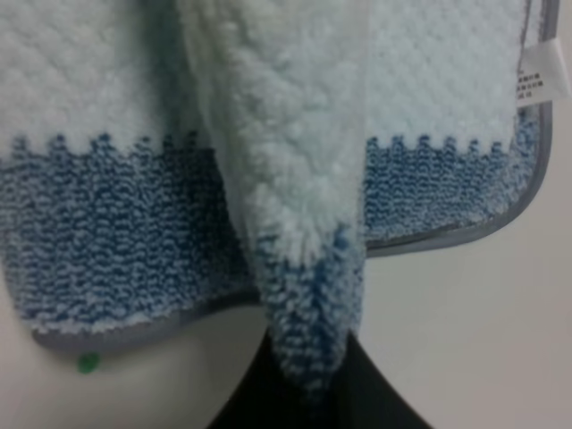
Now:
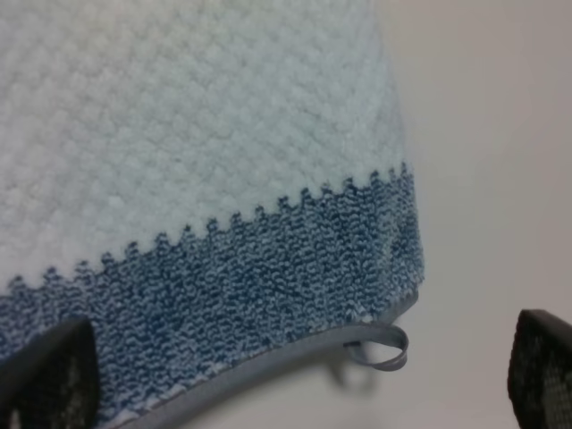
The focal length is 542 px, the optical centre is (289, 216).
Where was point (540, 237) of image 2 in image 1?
out of view
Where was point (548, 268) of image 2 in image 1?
out of view
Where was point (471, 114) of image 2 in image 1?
out of view
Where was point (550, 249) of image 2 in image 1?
out of view
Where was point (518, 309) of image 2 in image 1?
out of view
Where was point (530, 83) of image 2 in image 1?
out of view
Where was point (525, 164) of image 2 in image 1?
out of view
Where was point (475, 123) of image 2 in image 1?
out of view
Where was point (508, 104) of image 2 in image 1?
out of view
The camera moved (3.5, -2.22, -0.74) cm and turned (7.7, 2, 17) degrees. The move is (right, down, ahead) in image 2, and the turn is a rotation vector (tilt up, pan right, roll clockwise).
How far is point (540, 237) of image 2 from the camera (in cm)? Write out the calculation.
Match in image 1: out of view, so can't triangulate
Estimated depth ~ 26.1 cm
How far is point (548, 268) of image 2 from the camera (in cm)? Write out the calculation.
Match in image 1: out of view, so can't triangulate
Estimated depth ~ 26.2 cm
